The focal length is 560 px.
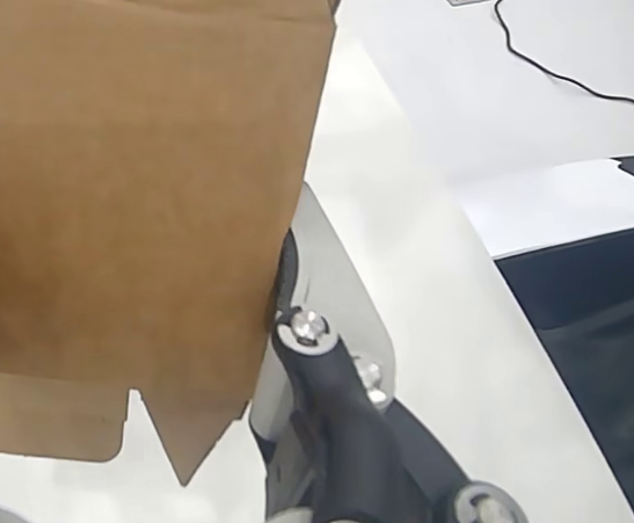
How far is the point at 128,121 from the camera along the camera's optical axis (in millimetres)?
78

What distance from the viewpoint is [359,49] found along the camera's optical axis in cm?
62.2

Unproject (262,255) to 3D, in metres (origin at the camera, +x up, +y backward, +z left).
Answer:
(0.001, -0.098, 0.009)

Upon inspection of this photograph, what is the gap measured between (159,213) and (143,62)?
0.081 feet

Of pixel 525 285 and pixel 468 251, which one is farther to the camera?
pixel 525 285

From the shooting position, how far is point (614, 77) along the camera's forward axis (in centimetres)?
155.7

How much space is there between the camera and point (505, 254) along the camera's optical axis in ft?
2.687

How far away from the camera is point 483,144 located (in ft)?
4.600

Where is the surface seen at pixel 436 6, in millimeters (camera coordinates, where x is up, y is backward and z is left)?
(727, -1660, -344)

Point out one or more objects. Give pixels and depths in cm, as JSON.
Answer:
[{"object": "carton", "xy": [88, 126], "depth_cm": 7.6}]

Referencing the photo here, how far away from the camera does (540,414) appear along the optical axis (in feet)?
1.420

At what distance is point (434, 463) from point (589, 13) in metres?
1.897

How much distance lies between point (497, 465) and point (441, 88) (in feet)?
4.046

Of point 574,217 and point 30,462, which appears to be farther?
point 574,217

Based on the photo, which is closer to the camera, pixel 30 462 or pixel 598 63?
pixel 30 462

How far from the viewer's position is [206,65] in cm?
7.7

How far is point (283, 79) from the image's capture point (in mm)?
82

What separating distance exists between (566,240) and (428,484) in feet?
2.671
